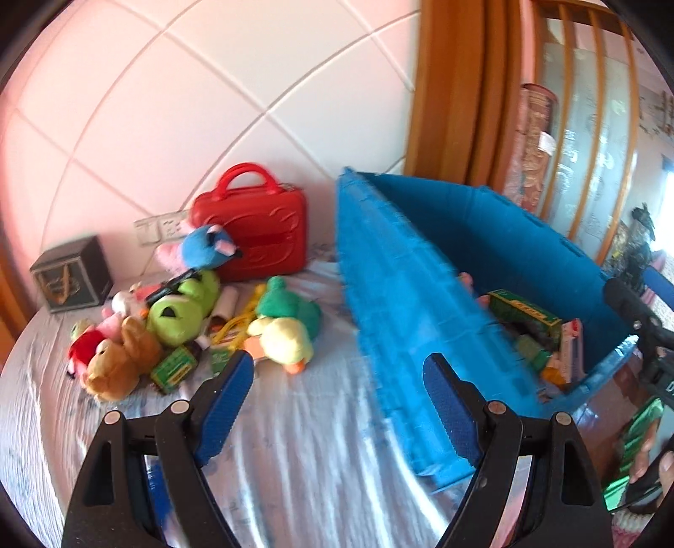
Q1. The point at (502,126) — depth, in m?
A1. 0.668 m.

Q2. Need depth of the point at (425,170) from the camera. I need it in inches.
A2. 28.3 in.

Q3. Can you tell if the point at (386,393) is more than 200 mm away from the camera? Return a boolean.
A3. True

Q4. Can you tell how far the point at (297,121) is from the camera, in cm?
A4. 60.1 cm.

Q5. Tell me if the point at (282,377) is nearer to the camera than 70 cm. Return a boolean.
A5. True

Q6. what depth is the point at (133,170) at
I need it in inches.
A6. 19.0 in.

